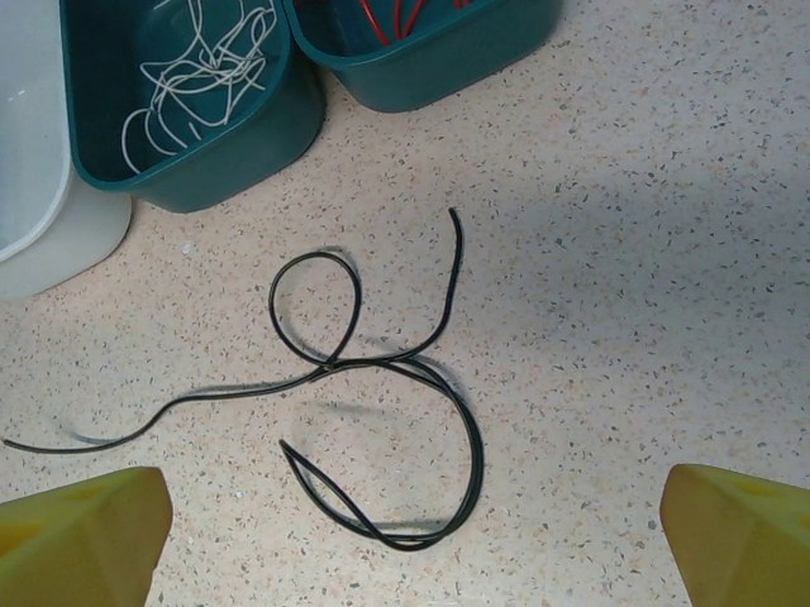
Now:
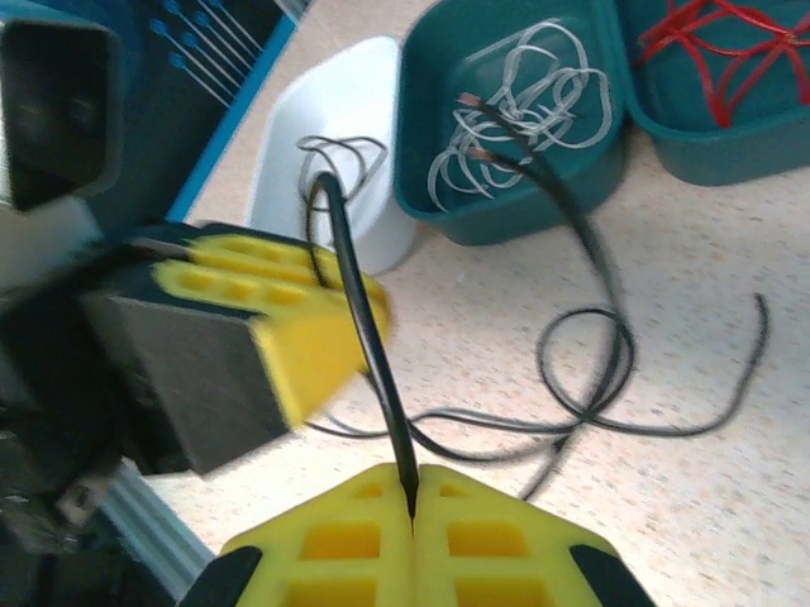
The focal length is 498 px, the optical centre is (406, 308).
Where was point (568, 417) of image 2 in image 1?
[309, 366]
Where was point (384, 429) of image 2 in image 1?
[132, 431]
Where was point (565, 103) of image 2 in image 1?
[258, 45]
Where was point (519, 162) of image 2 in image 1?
[223, 112]
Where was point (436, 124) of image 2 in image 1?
[132, 84]
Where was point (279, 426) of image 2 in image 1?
moved
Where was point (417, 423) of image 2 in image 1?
[165, 414]
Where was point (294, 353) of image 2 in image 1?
out of view
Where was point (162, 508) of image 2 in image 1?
out of view
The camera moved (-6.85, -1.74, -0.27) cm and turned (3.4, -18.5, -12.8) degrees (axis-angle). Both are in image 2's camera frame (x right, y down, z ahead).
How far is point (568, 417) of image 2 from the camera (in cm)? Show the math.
Match in image 1: (309, 366)
Lens distortion: small
Corrected for the turn = (309, 366) rotated by (-3.4, 18.5, 12.8) degrees = (456, 390)
Parallax in x = 456 - 568 = -112 px
Pixels from centre = 456 - 406 = 50 px
Depth = (focal length × move right - pixels from centre × move ahead) / parallax = (498 × (-6.85) - 50 × (-0.27)) / (-112) = (-3411.3 - (-13.5)) / (-112) = -3397.8 / (-112) = 30.3 cm
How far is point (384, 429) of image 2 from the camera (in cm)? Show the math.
Match in image 1: (132, 431)
Lens distortion: small
Corrected for the turn = (132, 431) rotated by (-3.4, 18.5, 12.8) degrees = (292, 406)
Parallax in x = 292 - 384 = -92 px
Pixels from centre = 292 - 406 = -114 px
Depth = (focal length × move right - pixels from centre × move ahead) / parallax = (498 × (-6.85) - (-114) × (-0.27)) / (-92) = (-3411.3 - 30.78) / (-92) = -3442.08 / (-92) = 37.4 cm
